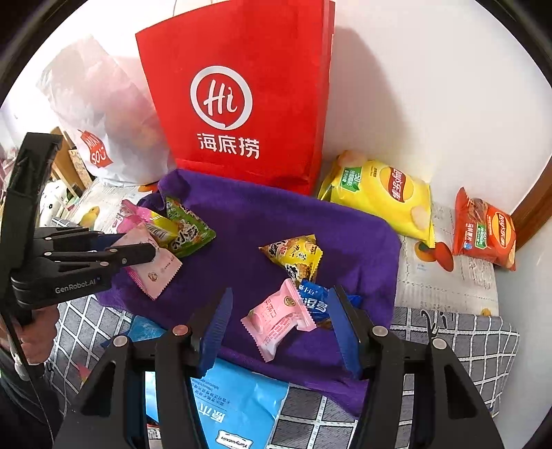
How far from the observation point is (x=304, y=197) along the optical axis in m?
0.266

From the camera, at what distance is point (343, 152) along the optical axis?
312mm

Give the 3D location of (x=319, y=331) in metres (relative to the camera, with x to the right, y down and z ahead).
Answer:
(0.039, 0.097, 0.198)

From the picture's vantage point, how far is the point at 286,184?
0.879 ft

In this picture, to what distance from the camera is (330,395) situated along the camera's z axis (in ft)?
0.490

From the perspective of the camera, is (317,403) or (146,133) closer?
(317,403)

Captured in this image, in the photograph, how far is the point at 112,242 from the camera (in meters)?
0.160

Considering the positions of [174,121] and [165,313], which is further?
[174,121]

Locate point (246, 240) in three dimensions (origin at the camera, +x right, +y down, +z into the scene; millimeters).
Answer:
(-42, 7, 263)

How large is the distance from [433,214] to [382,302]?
23.3 cm

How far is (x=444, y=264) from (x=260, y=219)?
0.929 feet

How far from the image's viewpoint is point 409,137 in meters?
0.257

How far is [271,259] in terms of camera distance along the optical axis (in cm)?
23.4

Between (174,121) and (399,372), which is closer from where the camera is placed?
(399,372)

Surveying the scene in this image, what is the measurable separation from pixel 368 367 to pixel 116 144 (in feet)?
1.282

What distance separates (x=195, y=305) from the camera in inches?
8.47

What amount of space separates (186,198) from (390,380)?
0.332m
